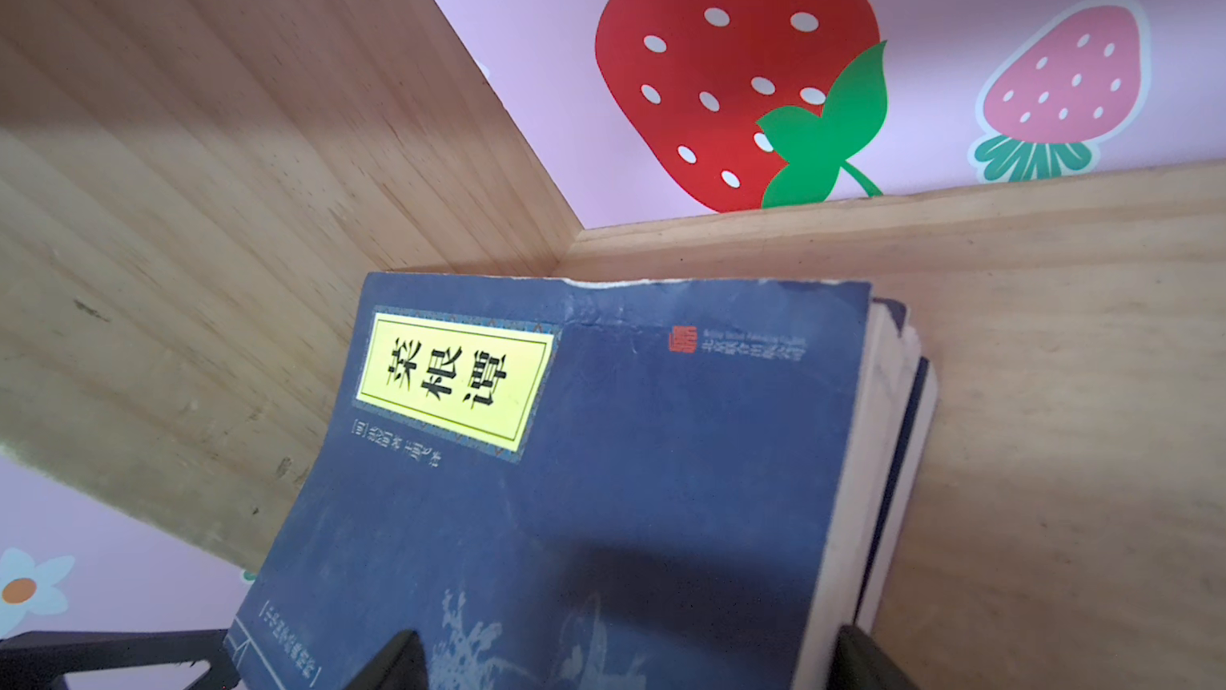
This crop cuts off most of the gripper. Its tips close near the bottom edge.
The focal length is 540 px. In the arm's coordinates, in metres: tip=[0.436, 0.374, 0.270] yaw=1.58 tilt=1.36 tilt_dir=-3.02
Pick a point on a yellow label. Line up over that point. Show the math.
Yellow label: at (452, 374)
Going straight down, the gripper lands at: (621, 663)
Error right in the picture ≈ -0.047 m
Error up in the picture ≈ 0.080 m
Picture right, in the arm's axes = (cos(yaw), sin(yaw)) = (cos(1.58), sin(1.58)) = (-0.009, 1.000)
Picture up, in the arm's axes = (-sin(yaw), cos(yaw)) = (-1.000, -0.009)
Move = error right · picture right + error up · picture up = -0.047 · (-0.009, 1.000) + 0.080 · (-1.000, -0.009) = (-0.080, -0.048) m
New position = tip + move = (0.436, 0.374) + (-0.080, -0.048) = (0.356, 0.326) m
Length of the move = √((-0.080)² + (-0.048)²) = 0.093 m
Lined up already (within 0.02 m)? 0.093 ≥ 0.02, so no
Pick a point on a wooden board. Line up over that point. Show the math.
Wooden board: at (1145, 601)
Going straight down, the gripper lands at: (621, 663)
Error right in the picture ≈ 0.085 m
Error up in the picture ≈ 0.005 m
Picture right, in the arm's axes = (cos(yaw), sin(yaw)) = (cos(1.58), sin(1.58)) = (-0.009, 1.000)
Picture up, in the arm's axes = (-sin(yaw), cos(yaw)) = (-1.000, -0.009)
Move = error right · picture right + error up · picture up = 0.085 · (-0.009, 1.000) + 0.005 · (-1.000, -0.009) = (-0.006, 0.085) m
New position = tip + move = (0.436, 0.374) + (-0.006, 0.085) = (0.430, 0.459) m
Length of the move = √((-0.006)² + 0.085²) = 0.085 m
Lined up already (within 0.02 m)? 0.085 ≥ 0.02, so no
